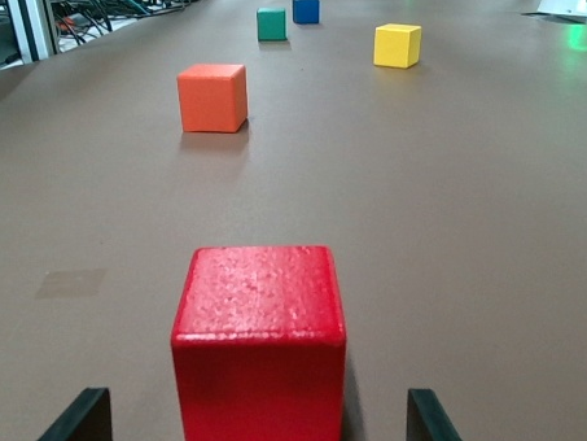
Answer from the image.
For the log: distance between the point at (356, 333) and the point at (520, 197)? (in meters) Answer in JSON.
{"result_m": 0.176}
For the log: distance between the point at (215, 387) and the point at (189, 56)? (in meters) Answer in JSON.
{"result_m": 0.686}
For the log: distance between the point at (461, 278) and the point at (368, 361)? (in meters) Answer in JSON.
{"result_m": 0.077}
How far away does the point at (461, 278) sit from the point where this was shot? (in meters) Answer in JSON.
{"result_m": 0.246}
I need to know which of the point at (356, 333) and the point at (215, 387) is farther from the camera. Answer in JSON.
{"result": "point at (356, 333)"}
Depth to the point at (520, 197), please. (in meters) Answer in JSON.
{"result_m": 0.324}
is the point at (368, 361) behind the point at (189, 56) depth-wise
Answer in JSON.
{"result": false}
